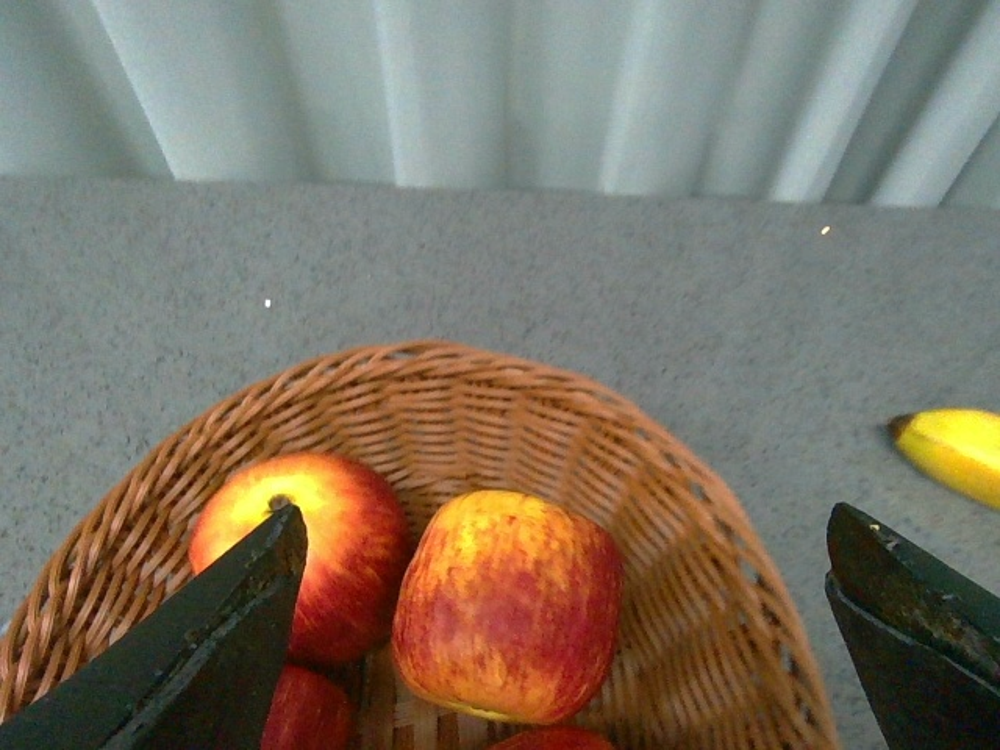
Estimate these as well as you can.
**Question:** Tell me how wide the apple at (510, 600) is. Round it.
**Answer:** 7 centimeters

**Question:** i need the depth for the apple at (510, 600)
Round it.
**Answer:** 17 centimeters

